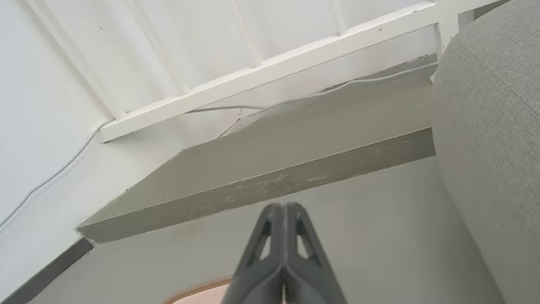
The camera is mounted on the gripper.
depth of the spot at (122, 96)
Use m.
0.921m
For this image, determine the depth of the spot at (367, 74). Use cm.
99.2cm
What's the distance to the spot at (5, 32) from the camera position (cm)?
74.8cm
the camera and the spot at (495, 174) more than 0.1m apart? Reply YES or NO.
YES
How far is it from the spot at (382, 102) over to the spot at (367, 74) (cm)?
20.2cm
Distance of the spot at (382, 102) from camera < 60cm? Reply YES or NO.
NO
